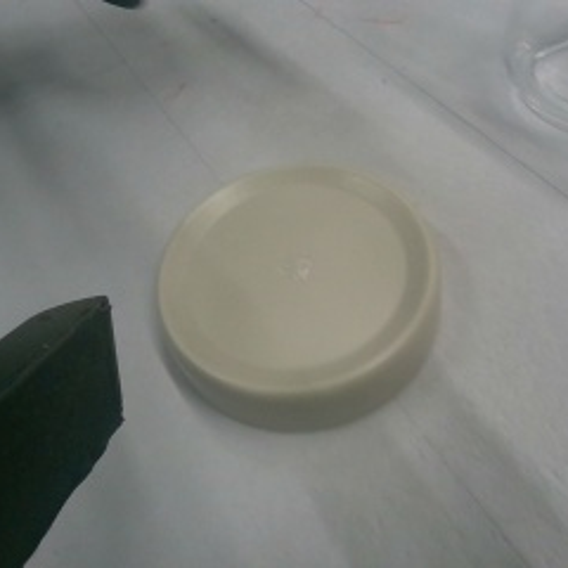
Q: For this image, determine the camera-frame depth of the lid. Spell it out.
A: One hundred forty-three millimetres
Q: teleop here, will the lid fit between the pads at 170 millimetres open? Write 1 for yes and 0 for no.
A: 1
